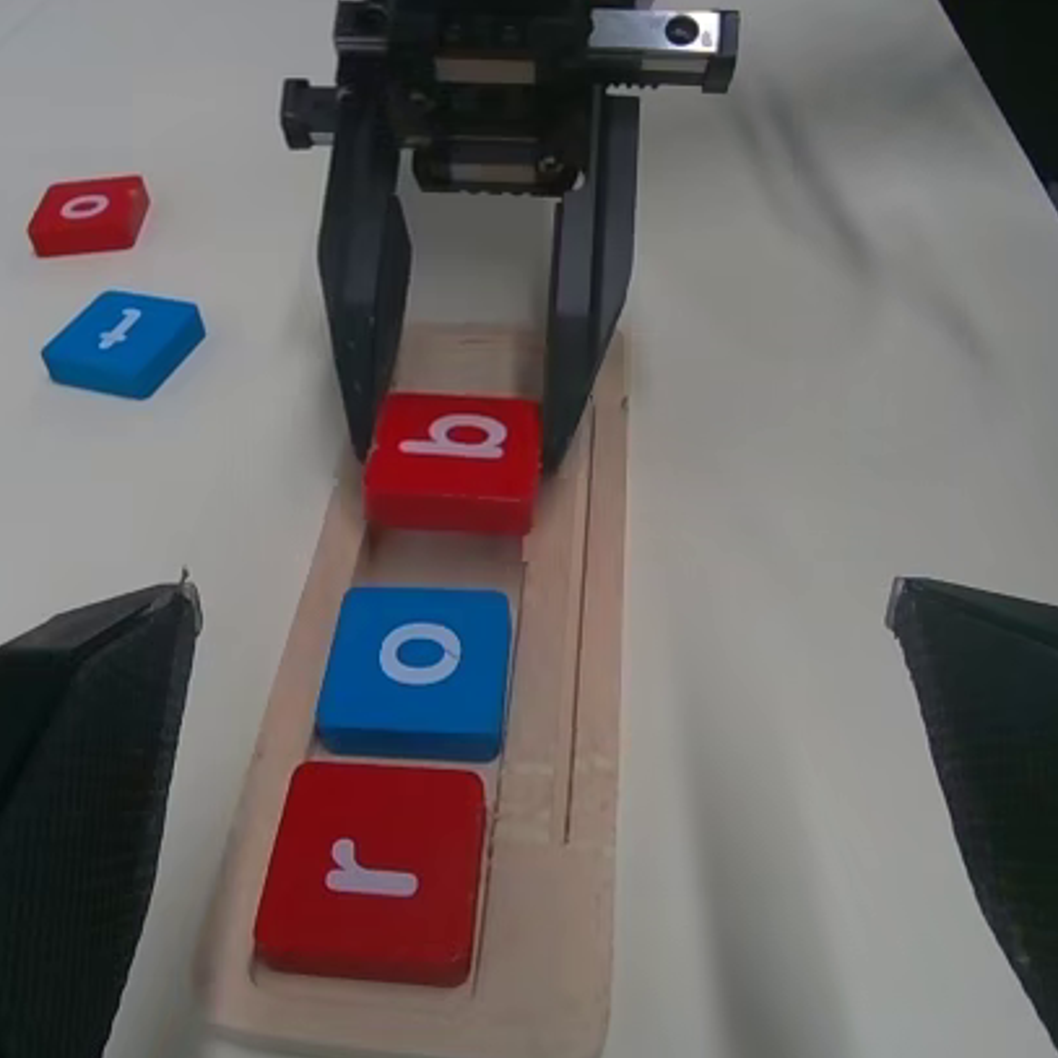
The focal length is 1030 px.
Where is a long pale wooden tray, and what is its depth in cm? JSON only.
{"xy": [531, 1007], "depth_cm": 13.9}
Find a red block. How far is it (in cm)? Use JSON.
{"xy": [456, 456], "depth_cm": 20.1}
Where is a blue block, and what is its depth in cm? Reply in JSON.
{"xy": [422, 656], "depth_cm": 17.3}
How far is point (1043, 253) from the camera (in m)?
0.265
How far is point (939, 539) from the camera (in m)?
0.195
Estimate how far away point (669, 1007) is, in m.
0.138
